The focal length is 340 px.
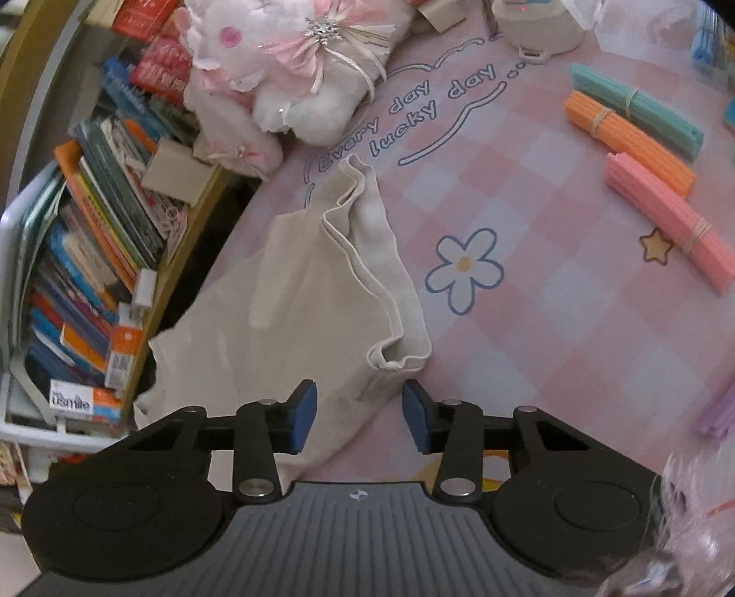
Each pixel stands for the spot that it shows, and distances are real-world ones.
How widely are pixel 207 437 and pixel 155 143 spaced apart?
38.0 cm

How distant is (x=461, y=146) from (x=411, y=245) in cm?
6.7

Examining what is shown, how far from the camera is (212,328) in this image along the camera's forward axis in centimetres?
32.6

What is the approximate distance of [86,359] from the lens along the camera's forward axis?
1.500ft

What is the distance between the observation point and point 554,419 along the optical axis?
7.7 centimetres

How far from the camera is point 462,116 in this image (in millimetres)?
181

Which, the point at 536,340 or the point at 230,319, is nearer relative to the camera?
the point at 536,340

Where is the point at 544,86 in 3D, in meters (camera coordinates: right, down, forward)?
(0.106, -0.126, 0.145)

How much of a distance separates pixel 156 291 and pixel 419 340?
0.387m

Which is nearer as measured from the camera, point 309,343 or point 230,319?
point 309,343

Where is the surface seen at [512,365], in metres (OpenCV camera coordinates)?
(0.068, 0.026, 0.139)

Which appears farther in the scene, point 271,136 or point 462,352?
point 271,136

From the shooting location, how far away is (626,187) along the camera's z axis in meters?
0.107

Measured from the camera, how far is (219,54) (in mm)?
188

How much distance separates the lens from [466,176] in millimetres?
173

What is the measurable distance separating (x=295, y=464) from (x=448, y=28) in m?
0.340

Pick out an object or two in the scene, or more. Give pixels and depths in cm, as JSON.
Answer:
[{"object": "rumpled cuff", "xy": [394, 353], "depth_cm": 17.8}]

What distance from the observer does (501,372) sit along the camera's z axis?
142mm
